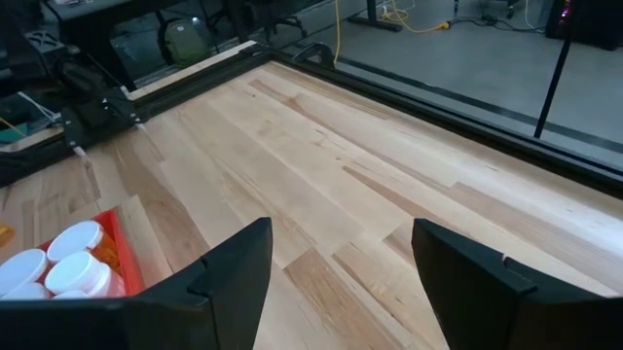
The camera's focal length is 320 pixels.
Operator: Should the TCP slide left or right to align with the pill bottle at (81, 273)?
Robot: left
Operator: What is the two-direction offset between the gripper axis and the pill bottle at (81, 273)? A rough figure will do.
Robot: left 202 mm, then down 107 mm
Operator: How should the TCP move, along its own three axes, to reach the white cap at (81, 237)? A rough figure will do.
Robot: left 229 mm, then down 99 mm, then forward 153 mm
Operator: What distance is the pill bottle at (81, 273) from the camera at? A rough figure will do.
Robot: 252 mm
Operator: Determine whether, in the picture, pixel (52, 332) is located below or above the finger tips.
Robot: below
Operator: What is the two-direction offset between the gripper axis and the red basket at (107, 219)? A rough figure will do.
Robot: left 230 mm, then down 101 mm
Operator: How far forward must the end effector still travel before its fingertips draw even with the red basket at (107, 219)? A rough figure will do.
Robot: 192 mm
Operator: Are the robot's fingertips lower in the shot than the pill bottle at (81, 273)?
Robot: no
